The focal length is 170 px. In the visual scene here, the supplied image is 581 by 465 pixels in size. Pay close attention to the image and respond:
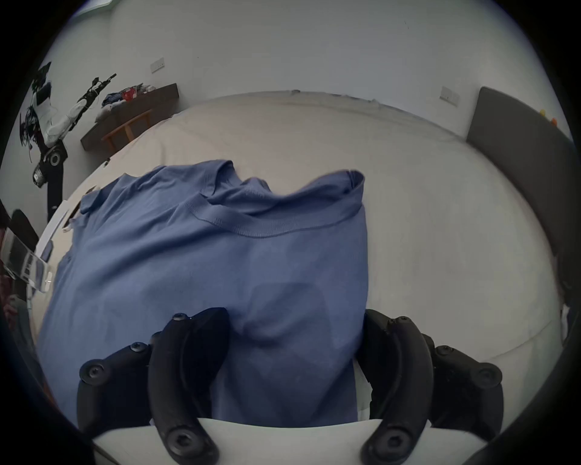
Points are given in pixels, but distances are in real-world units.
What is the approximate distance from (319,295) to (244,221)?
0.09 m

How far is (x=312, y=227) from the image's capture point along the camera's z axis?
0.14m

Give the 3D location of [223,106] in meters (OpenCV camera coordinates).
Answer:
(-0.299, -0.561, 0.590)

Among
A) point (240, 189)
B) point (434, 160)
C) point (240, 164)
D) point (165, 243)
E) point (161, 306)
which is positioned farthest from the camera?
point (434, 160)

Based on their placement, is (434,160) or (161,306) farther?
(434,160)

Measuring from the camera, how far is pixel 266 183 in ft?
0.61

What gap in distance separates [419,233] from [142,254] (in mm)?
273

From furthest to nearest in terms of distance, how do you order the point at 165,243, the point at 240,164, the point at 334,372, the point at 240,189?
the point at 240,164
the point at 240,189
the point at 165,243
the point at 334,372

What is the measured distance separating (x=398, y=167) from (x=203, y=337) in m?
0.30

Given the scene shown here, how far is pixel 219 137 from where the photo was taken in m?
0.30

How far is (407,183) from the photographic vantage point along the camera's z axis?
0.20 meters

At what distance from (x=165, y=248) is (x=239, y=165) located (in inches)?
5.67

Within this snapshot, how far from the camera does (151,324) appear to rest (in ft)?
0.30

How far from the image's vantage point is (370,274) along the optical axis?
118 millimetres

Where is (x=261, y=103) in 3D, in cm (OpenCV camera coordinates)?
(-11.9, -52.4, 55.8)

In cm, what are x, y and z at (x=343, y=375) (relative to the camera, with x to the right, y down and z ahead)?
(3.2, 8.8, 7.9)

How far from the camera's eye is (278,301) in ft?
0.34

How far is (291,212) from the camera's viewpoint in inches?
5.96

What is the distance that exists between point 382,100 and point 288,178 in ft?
3.70

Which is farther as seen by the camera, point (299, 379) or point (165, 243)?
point (165, 243)

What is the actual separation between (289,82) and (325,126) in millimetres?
865

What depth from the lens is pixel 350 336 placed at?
8.7 centimetres
